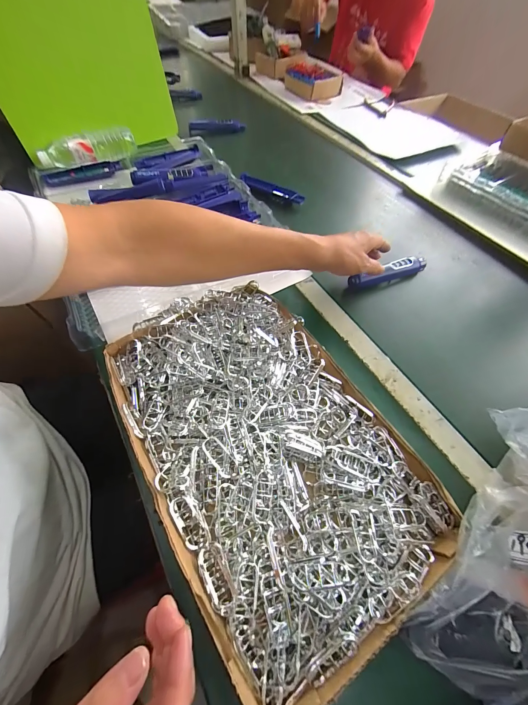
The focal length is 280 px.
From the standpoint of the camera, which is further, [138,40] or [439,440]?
[138,40]

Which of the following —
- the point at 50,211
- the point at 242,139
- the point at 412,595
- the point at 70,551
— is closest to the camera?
the point at 50,211

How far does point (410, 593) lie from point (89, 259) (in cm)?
42.1

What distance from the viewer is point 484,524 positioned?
0.887 feet

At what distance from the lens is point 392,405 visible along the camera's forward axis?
41.1cm

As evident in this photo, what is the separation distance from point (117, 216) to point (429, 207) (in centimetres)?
74.0

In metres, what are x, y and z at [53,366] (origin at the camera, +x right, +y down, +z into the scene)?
(-0.472, 0.032, 0.627)

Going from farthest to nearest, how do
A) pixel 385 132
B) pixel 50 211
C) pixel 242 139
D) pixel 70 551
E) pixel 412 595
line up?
pixel 385 132
pixel 242 139
pixel 70 551
pixel 412 595
pixel 50 211

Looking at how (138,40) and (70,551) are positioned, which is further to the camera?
(138,40)

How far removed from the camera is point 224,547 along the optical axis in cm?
27.8

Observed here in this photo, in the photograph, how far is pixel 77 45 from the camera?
1.672 feet

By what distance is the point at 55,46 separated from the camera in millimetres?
543

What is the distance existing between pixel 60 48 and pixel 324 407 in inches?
32.86

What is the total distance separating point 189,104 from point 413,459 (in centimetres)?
137.8

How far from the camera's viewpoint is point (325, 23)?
1.852 m

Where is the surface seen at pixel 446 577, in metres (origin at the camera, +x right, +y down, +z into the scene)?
(0.170, 0.210, 0.262)

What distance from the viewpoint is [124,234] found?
0.267 meters

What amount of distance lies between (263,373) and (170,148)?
737 millimetres

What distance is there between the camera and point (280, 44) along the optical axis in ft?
3.907

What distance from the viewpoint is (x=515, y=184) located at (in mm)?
687

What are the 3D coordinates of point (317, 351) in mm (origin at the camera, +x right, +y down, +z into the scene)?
(76, -2, 399)

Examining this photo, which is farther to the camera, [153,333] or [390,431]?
[153,333]

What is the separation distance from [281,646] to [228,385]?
0.838ft
